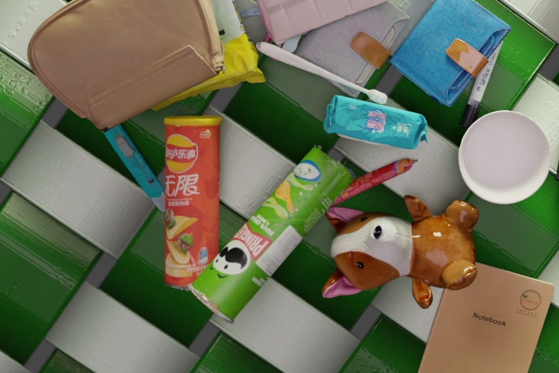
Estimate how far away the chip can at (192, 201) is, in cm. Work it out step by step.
Edges: (187, 116), (187, 288)
Real span across the view ≈ 22.1 cm
Span in the image = 288 - 116 = 172 px
Focal length ≈ 660 px
Depth = focal length × real span / span in the image = 660 × 22.1 / 172 = 84.8 cm
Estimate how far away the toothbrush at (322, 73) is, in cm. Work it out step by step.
Edges: (255, 44), (387, 100)
Real span across the view ≈ 18.2 cm
Span in the image = √((387 - 255)² + (100 - 44)²) = 143 px
Depth = focal length × real span / span in the image = 660 × 18.2 / 143 = 84.0 cm
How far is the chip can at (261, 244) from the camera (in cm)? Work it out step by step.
Edges: (336, 160), (207, 308)
Real span across the view ≈ 24.5 cm
Span in the image = √((336 - 207)² + (308 - 160)²) = 196 px
Depth = focal length × real span / span in the image = 660 × 24.5 / 196 = 82.5 cm
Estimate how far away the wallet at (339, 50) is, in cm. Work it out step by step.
Edges: (387, 2), (338, 76)
Real span across the view ≈ 11.4 cm
Span in the image = √((387 - 338)² + (76 - 2)²) = 89 px
Depth = focal length × real span / span in the image = 660 × 11.4 / 89 = 84.5 cm
